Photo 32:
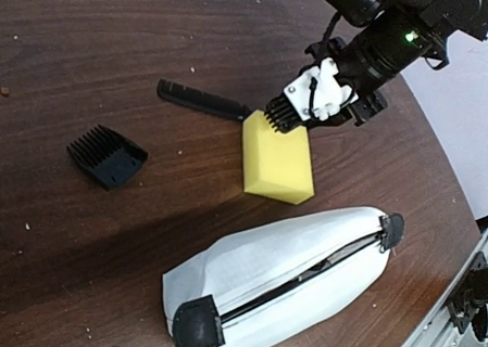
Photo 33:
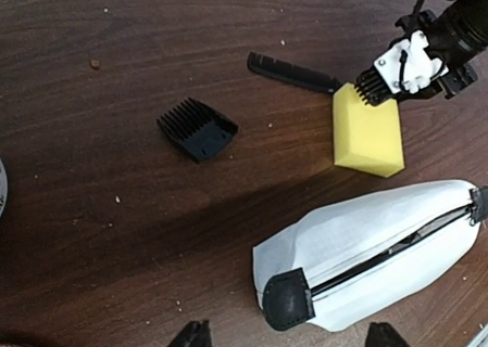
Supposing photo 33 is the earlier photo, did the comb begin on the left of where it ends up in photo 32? no
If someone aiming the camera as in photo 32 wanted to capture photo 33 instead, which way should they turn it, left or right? left
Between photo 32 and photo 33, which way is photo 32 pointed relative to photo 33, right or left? right
